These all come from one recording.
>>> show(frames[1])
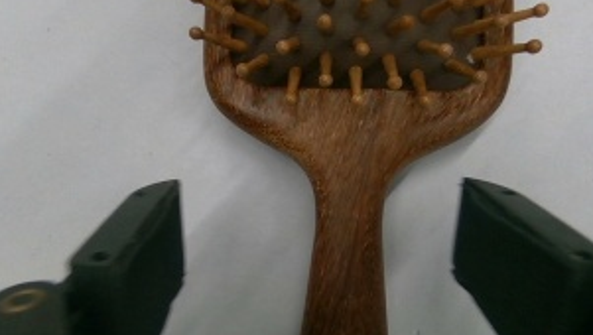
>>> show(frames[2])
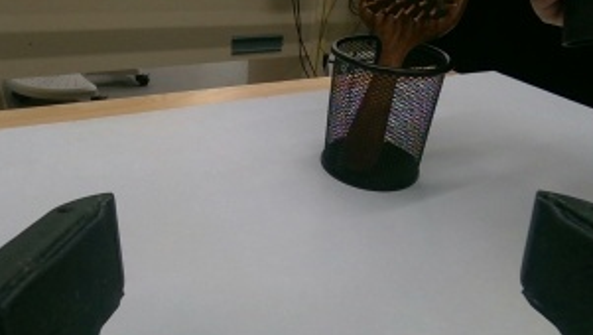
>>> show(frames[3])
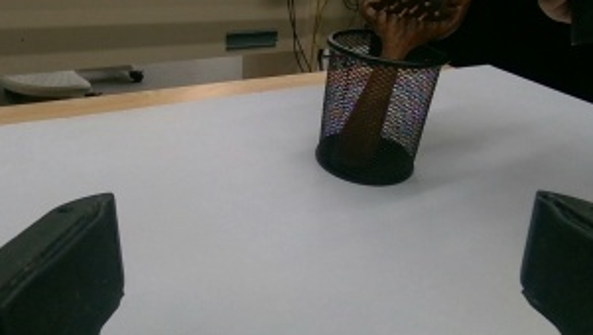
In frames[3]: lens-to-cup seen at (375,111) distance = 12.1 inches
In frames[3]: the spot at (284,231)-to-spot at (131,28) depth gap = 42.3 inches
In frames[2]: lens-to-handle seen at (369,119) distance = 12.3 inches
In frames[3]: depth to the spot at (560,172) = 15.3 inches
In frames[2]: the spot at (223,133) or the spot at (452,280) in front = the spot at (452,280)
